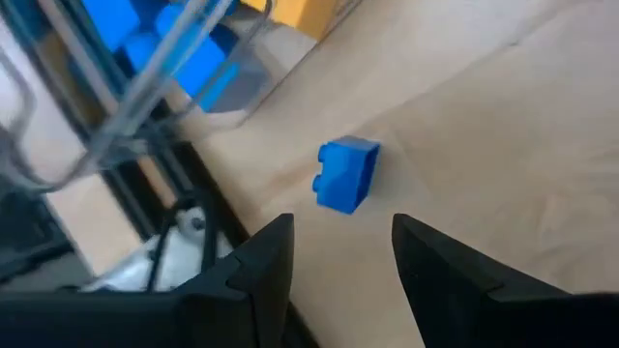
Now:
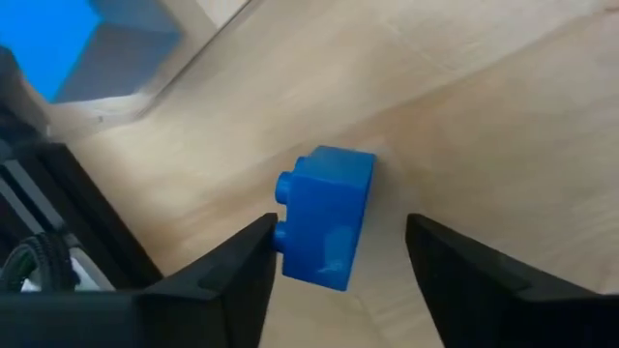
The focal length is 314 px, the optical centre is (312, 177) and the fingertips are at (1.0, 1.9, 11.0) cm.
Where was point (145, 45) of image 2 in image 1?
[250, 81]
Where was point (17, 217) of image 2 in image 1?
[161, 190]
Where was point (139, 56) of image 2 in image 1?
[246, 87]
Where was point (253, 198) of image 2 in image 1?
[309, 171]
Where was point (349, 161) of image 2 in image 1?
[360, 147]
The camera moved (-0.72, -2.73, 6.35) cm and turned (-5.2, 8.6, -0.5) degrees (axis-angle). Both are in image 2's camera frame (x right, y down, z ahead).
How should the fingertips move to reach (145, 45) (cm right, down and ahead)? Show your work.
Same point in image 1: (250, 81)
Lens distortion: small
With the camera's turn undone = (250, 81) rotated by (5.2, -8.6, 0.5) degrees = (197, 43)
Shift in x = 197 - 145 = 52 px
Pixels from centre = 197 - 312 = -115 px
Depth = (focal length * move right - pixels from centre * move ahead) / shift = (314 * (-0.72) - (-115) * 6.35) / 52 = (-226.08 - (-730.25)) / 52 = 504.17 / 52 = 9.7 cm
Right of the camera = (x - centre x) * depth / focal length = (145 - 312) * 9.7 / 314 = -5.2 cm
Down from the camera = (y - centre y) * depth / focal length = (45 - 177) * 9.7 / 314 = -4.1 cm
From the fingertips = (right, down, depth) - fingertips = (-5.2, -4.1, 9.7) - (1.0, 1.9, 11.0) = (-6.2, -6.0, -1.3) cm
Would the fingertips close on that exact spot? no
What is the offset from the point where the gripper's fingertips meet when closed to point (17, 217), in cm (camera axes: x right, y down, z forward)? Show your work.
Same point in image 1: (161, 190)
Lens distortion: small
With the camera's turn undone = (161, 190) rotated by (5.2, -8.6, 0.5) degrees = (98, 160)
Shift in x = 98 - 17 = 81 px
Pixels from centre = 98 - 312 = -214 px
Depth = (focal length * move right - pixels from centre * move ahead) / shift = (314 * (-0.72) - (-214) * 6.35) / 81 = (-226.08 - (-1358.9)) / 81 = 1132.82 / 81 = 14.0 cm
Right of the camera = (x - centre x) * depth / focal length = (17 - 312) * 14.0 / 314 = -13.2 cm
Down from the camera = (y - centre y) * depth / focal length = (217 - 177) * 14.0 / 314 = 1.8 cm
From the fingertips = (right, down, depth) - fingertips = (-13.2, 1.8, 14.0) - (1.0, 1.9, 11.0) = (-14.2, -0.1, 3.0) cm
Would the fingertips close on that exact spot? no
